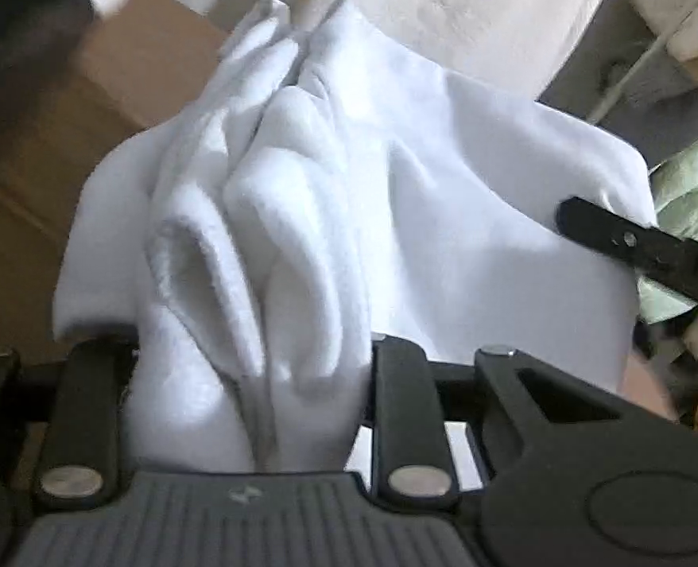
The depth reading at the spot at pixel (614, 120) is 1040 mm.
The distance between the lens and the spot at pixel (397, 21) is 802 mm.
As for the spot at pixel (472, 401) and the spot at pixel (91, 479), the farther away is the spot at pixel (472, 401).
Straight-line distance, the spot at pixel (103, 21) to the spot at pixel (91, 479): 519 mm.
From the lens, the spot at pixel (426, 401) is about 91 mm away.
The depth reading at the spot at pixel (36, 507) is 61 mm.
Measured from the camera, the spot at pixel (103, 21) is 470 mm away.
